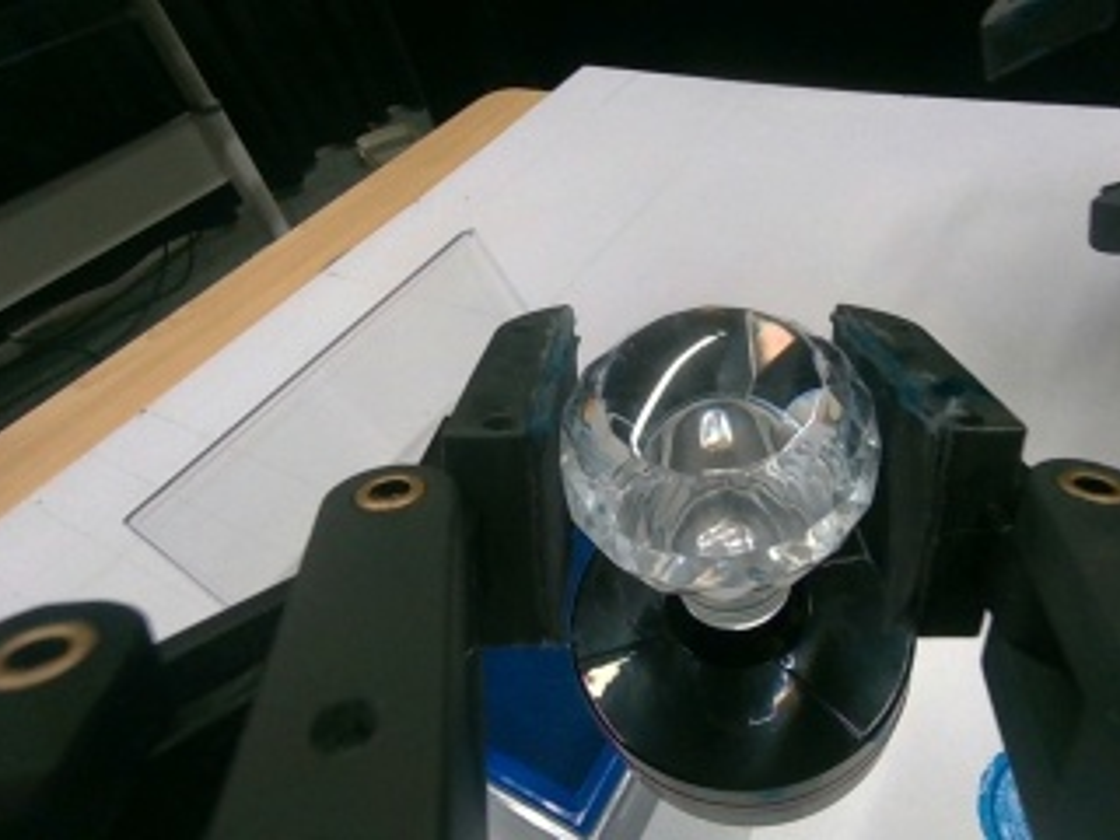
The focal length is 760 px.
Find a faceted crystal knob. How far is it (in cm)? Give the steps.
Pixel: (764, 516)
Edge pixels: (590, 364), (846, 535)
Size in the image = √((846 - 590)² + (535 - 364)²) = 308 px
Physical size ≈ 3.6 cm
Depth = focal length × physical size / size in the image = 760 × 3.6 / 308 = 8.9 cm
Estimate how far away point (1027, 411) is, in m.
0.291
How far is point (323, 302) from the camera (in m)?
0.410
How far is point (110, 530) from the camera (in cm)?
31.1
